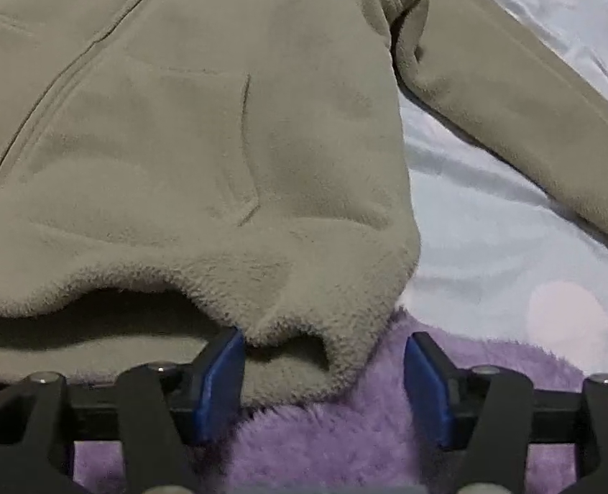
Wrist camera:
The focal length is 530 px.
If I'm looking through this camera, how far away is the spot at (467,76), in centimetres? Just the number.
40.3
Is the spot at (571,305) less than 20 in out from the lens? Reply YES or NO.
YES
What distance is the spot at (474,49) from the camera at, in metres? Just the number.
0.425
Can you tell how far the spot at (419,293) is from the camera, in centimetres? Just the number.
31.1
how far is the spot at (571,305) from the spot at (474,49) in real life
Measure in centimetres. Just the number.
23.5
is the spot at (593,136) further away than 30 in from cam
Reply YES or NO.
NO
